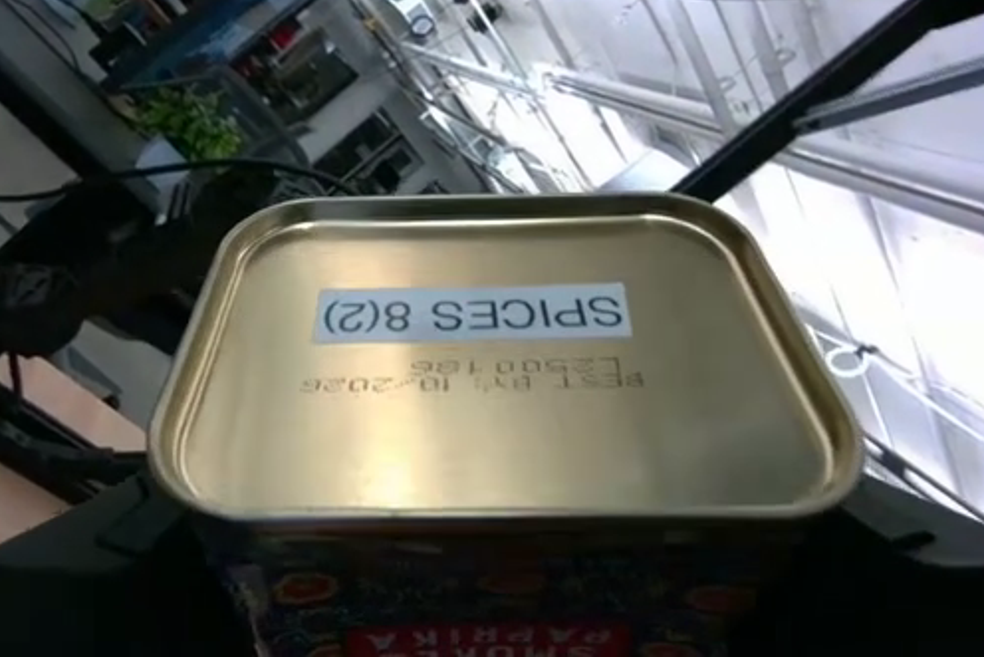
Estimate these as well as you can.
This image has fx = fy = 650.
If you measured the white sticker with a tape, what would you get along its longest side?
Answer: I'd guess 1.5 in.
